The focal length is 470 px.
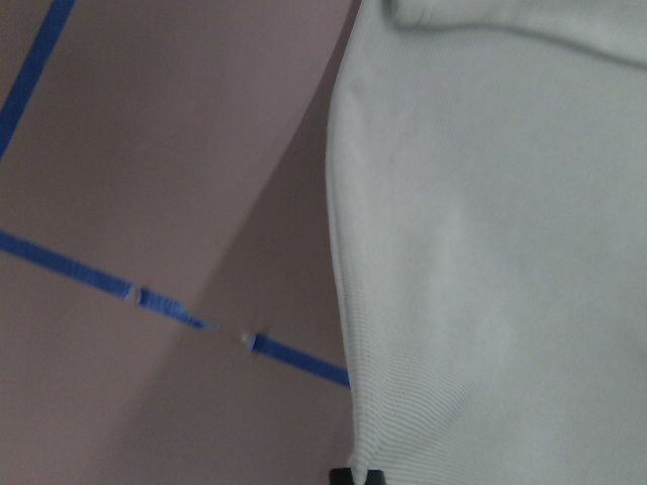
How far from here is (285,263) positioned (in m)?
0.279

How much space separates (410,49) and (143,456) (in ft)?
0.940

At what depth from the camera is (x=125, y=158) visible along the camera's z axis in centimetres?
25.7

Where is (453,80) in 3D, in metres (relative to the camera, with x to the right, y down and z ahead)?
(0.077, -0.099, 0.282)

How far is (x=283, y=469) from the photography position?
293 mm

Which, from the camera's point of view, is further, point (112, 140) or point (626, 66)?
point (626, 66)

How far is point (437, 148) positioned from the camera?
0.283 m

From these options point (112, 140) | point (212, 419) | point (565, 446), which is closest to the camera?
point (112, 140)

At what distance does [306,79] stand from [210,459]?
0.764ft

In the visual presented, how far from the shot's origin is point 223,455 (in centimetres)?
28.5

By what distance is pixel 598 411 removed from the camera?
0.311 m

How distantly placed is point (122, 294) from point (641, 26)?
36.3cm

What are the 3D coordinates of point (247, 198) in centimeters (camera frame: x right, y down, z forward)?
(-4.4, -2.7, 27.1)

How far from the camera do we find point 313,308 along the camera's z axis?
0.285m

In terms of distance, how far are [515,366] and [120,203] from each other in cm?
25.2

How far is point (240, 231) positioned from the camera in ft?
0.893

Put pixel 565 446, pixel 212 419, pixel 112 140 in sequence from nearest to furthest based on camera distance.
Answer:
pixel 112 140, pixel 212 419, pixel 565 446

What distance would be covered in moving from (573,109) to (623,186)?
6.3cm

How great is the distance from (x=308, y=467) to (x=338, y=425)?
0.104ft

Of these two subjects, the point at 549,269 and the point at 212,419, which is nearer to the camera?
the point at 212,419

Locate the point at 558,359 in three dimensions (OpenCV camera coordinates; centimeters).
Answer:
(15.1, 7.4, 30.3)

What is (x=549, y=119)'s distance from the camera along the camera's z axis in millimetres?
296

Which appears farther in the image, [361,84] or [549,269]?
[549,269]
